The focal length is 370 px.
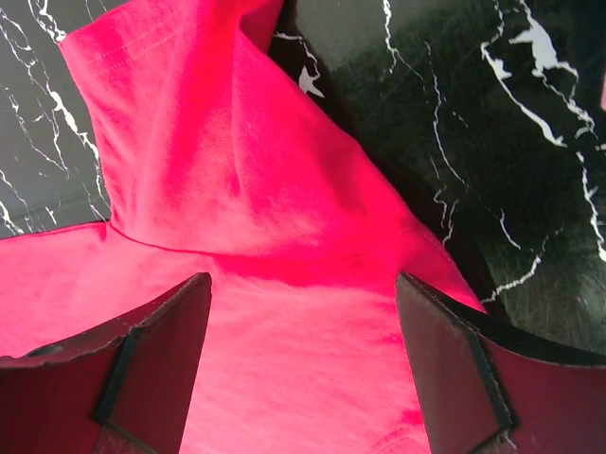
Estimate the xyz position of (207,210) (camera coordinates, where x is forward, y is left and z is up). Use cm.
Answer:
(21.2, 5.7, 1.2)

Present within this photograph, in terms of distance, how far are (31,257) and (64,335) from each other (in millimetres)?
92

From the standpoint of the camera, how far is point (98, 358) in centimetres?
6.8

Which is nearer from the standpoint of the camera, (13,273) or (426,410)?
(426,410)

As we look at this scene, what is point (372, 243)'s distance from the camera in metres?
0.162

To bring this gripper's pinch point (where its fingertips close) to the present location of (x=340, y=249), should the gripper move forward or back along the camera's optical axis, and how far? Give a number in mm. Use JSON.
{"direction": "forward", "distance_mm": 22}

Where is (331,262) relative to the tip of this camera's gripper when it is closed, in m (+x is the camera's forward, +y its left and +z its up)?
(0.027, -0.014, 0.004)

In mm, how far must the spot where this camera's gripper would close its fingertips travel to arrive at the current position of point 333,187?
41

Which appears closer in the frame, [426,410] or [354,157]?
[426,410]

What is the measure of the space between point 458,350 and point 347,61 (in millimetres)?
116

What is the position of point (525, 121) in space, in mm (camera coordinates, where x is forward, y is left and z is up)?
(128, -76, 38)

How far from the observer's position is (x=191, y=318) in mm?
121

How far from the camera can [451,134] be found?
0.463 feet

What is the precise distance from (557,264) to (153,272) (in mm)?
243

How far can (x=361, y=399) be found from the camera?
0.217m

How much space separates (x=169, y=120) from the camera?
0.182 m

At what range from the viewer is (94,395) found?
6.7 centimetres

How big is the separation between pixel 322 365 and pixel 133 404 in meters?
0.151

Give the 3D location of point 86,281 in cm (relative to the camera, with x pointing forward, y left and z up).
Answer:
(32.0, 19.2, -4.4)

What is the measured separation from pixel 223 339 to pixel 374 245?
14.6 cm

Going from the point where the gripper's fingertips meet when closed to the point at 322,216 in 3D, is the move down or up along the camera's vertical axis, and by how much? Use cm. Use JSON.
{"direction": "up", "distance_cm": 2.6}

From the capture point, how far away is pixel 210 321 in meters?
0.256

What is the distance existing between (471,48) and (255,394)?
0.247 m

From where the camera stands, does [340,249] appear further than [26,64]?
No

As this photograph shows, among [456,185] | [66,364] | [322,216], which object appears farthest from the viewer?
[322,216]

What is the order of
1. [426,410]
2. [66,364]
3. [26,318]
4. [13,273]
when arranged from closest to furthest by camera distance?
1. [66,364]
2. [426,410]
3. [13,273]
4. [26,318]

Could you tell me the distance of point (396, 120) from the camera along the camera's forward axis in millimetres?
149
